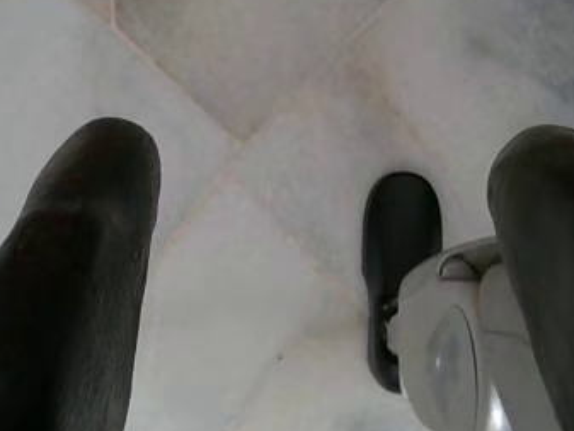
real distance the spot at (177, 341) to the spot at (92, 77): 26 centimeters
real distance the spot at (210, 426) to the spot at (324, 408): 11 centimeters
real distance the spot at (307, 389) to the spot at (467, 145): 27 centimeters
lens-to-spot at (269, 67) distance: 65 centimeters
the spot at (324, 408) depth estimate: 66 centimeters
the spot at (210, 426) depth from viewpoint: 67 centimeters
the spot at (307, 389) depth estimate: 66 centimeters
